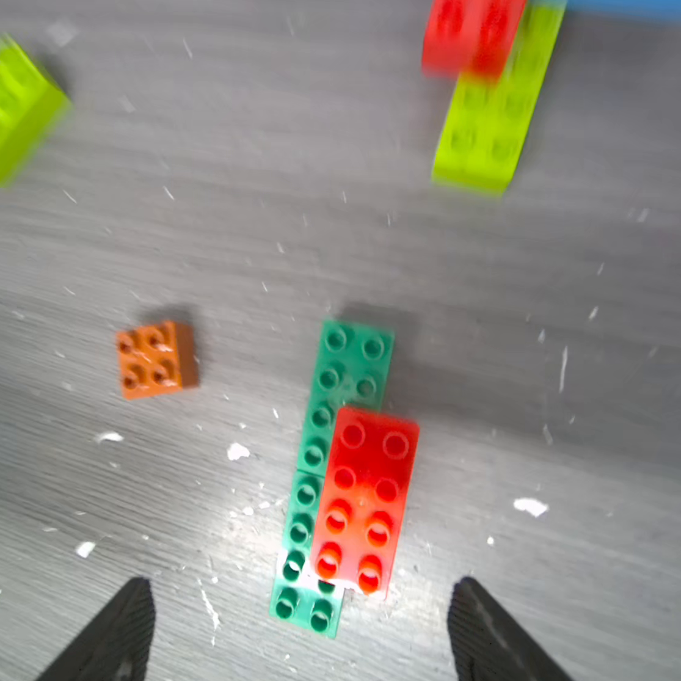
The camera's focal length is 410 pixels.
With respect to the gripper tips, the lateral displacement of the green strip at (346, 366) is 15 mm to the right.
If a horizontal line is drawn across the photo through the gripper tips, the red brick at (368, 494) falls above it.
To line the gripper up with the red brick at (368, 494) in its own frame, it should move 22 mm to the right and 25 mm down.
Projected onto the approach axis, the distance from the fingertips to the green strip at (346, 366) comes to 96 mm.
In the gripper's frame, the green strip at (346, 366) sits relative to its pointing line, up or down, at 7 mm up.
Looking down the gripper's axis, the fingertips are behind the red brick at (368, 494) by 57 mm.
